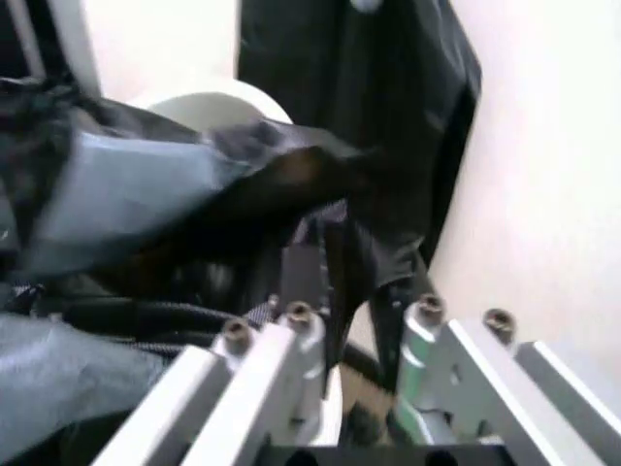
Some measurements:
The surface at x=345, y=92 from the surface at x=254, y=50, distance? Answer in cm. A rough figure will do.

12

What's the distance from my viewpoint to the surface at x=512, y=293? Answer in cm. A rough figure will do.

44

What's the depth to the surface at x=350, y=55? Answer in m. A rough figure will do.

0.39

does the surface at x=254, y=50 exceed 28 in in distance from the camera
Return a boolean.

false

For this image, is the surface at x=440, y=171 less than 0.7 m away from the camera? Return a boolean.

true

